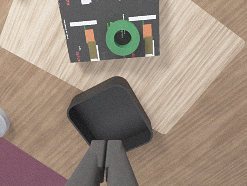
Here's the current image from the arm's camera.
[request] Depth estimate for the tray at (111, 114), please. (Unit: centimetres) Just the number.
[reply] 50.0
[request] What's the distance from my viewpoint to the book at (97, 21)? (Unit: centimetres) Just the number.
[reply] 38.5
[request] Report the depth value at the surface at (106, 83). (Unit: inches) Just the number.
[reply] 17.4
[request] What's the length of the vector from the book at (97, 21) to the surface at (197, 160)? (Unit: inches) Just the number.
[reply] 17.0
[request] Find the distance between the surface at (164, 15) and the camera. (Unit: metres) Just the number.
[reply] 0.405
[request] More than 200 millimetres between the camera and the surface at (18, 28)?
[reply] Yes
